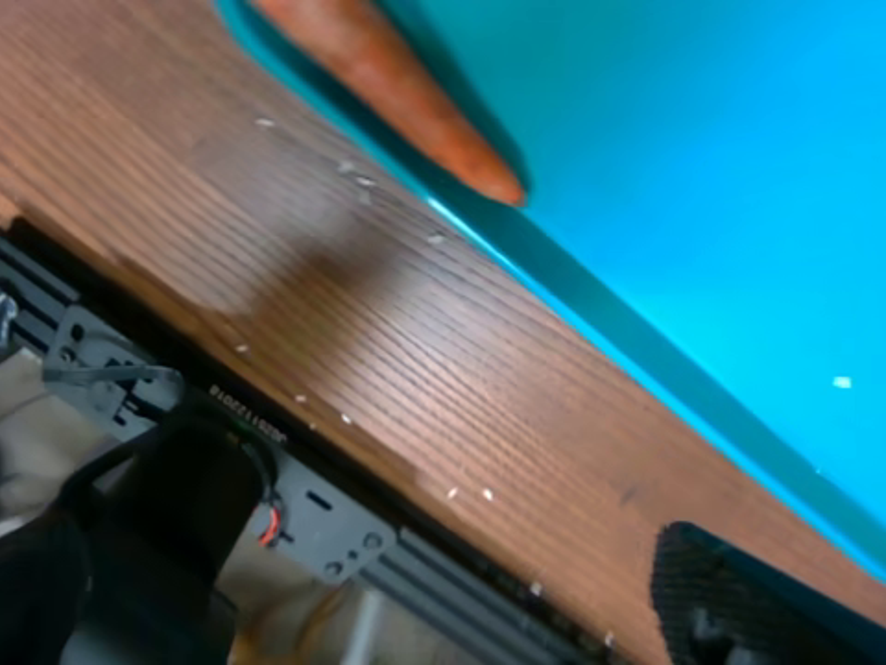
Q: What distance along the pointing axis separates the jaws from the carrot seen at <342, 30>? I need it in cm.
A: 13.8cm along the approach axis.
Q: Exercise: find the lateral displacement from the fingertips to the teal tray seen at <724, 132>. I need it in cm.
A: That's 11.5cm to the right.
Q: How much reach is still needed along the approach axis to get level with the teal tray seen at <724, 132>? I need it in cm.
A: 13.1cm or so.
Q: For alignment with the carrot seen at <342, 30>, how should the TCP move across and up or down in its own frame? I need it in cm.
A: You'd move 0.8cm to the left and 7.5cm up.
